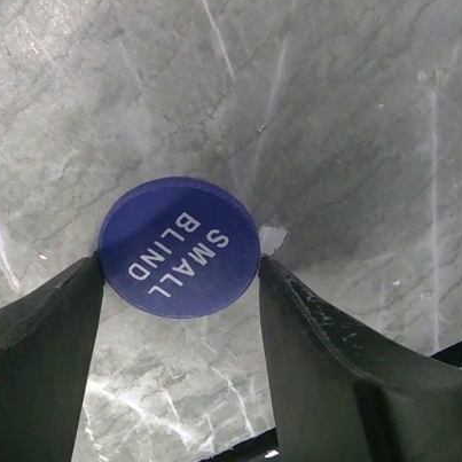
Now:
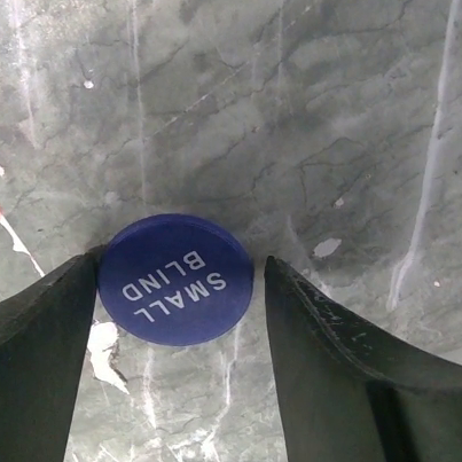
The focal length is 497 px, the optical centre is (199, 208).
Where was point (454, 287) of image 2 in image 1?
[62, 257]
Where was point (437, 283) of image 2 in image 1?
[43, 256]
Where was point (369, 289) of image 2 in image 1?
out of view
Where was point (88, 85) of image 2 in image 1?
out of view
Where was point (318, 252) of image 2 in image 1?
out of view
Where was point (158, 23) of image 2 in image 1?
out of view
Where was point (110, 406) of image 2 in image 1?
out of view
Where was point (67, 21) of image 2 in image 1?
out of view
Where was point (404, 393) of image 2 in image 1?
on the gripper
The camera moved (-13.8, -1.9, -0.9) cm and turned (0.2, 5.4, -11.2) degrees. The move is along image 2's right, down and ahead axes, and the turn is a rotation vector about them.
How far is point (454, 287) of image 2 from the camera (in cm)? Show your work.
Same point in image 1: (62, 257)
Lens distortion: small
With the camera's turn undone = (62, 257) rotated by (-0.2, -5.4, 11.2) degrees = (3, 227)
Parallax in x = 3 - 454 = -451 px
Pixels from centre = 3 - 199 = -196 px
Depth = (focal length · move right - pixels from centre · move ahead) / parallax = (497 · (-13.8) - (-196) · (-0.9)) / (-451) = (-6858.6 - 176.4) / (-451) = -7035 / (-451) = 15.6 cm
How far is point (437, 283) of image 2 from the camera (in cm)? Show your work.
Same point in image 1: (43, 256)
Lens distortion: small
With the camera's turn undone = (43, 256) rotated by (-0.2, -5.4, 11.2) degrees = (-17, 222)
Parallax in x = -17 - 437 = -454 px
Pixels from centre = -17 - 199 = -216 px
Depth = (focal length · move right - pixels from centre · move ahead) / parallax = (497 · (-13.8) - (-216) · (-0.9)) / (-454) = (-6858.6 - 194.4) / (-454) = -7053 / (-454) = 15.5 cm
